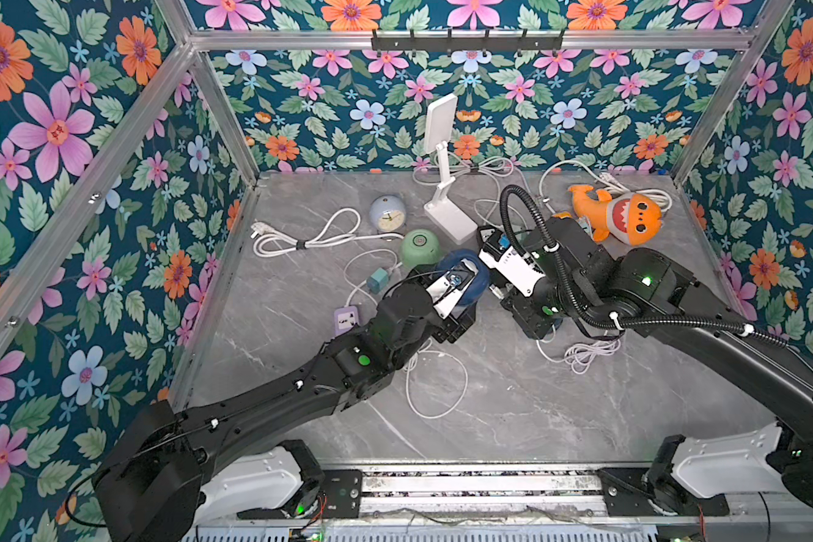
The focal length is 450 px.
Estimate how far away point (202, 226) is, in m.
1.048
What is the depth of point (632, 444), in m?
0.805
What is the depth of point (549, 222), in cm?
54.3
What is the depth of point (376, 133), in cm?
116.3
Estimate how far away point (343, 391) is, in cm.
54.4
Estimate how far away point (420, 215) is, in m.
1.138
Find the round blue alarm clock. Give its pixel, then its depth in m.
(387, 213), 1.043 m
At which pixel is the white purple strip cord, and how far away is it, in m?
(342, 226), 1.116 m
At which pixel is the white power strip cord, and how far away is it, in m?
(609, 181), 1.179 m
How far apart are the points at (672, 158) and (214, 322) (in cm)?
122.9
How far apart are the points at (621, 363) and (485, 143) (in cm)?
62.1
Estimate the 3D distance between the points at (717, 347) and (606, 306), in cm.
10.6
